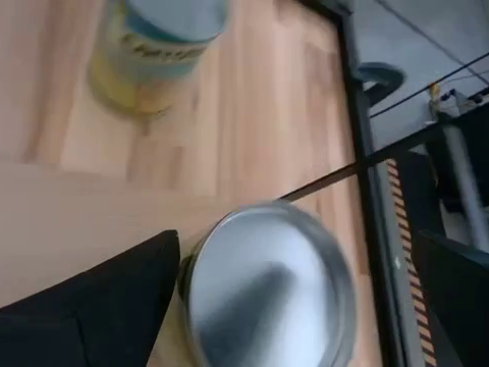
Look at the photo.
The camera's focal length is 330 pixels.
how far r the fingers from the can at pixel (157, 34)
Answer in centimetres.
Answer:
14.4
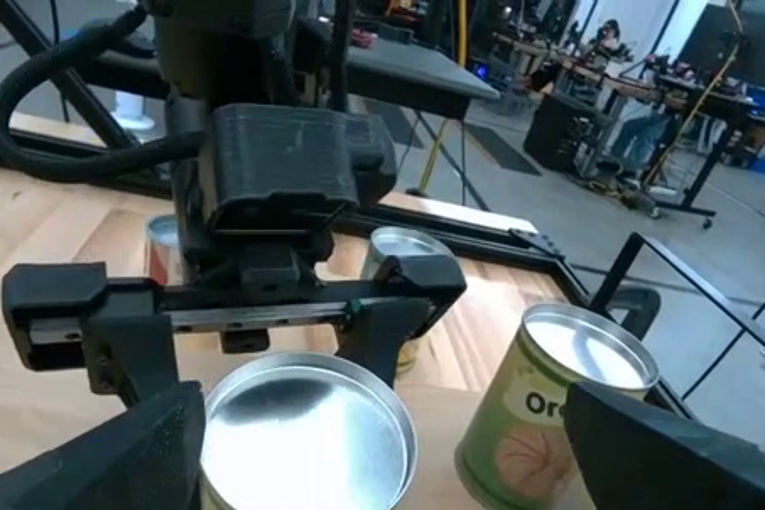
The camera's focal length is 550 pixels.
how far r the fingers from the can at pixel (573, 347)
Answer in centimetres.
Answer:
18.5
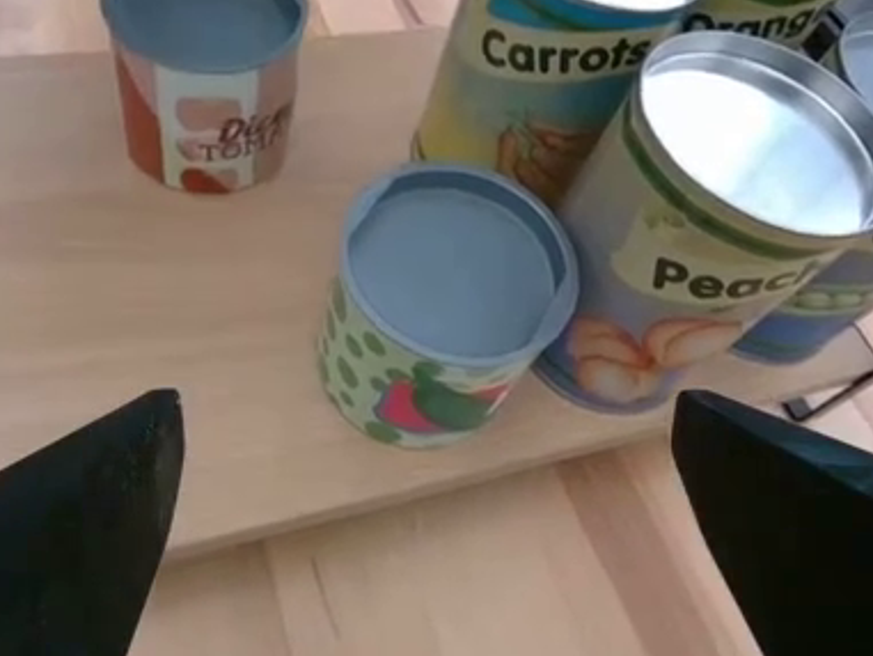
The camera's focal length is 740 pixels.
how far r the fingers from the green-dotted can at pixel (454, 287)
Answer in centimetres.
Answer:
8.6
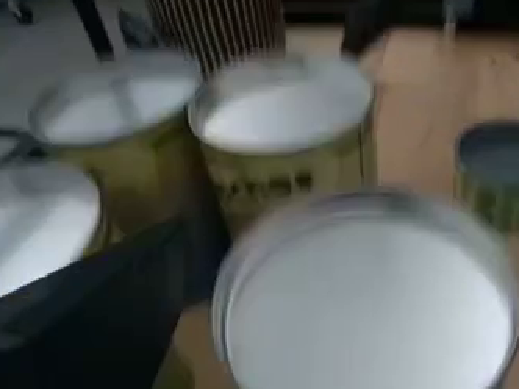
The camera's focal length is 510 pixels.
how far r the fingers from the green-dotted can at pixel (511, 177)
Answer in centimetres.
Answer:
19.1
